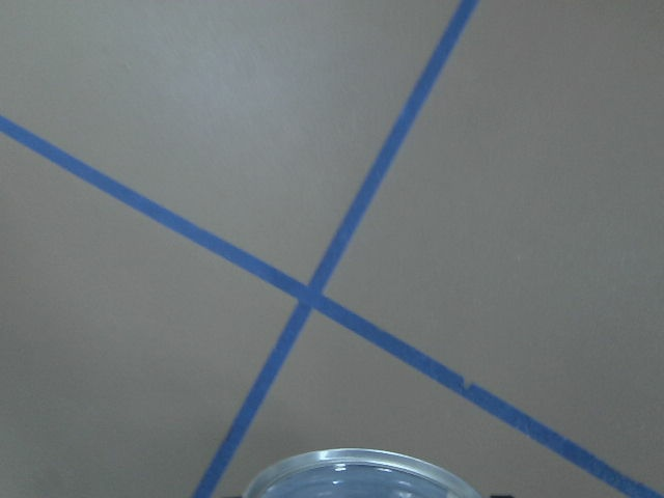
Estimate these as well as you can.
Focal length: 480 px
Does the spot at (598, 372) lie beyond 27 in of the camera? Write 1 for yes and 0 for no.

0

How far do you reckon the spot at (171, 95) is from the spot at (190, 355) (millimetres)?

189 mm

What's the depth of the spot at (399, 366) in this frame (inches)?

13 in

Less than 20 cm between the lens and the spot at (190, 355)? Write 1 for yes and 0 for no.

0

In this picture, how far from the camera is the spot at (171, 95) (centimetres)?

35 cm

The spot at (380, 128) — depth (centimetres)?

35 cm

